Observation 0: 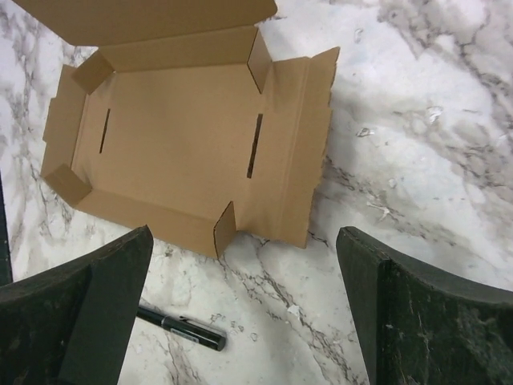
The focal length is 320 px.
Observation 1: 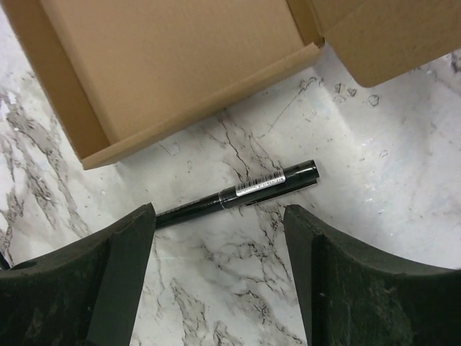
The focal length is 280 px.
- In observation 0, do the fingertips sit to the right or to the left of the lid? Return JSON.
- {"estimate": "right"}
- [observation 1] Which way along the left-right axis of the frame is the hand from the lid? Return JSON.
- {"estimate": "left"}
